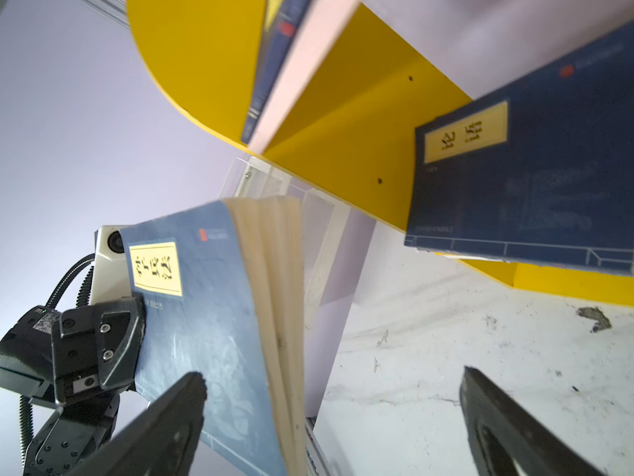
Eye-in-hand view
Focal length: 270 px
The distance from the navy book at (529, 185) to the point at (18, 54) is 0.887 meters.
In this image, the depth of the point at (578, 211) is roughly 0.158 meters.
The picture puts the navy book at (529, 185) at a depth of 0.187 meters.
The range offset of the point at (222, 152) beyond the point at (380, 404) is 0.130 meters.
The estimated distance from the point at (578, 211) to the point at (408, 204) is 0.160 meters.
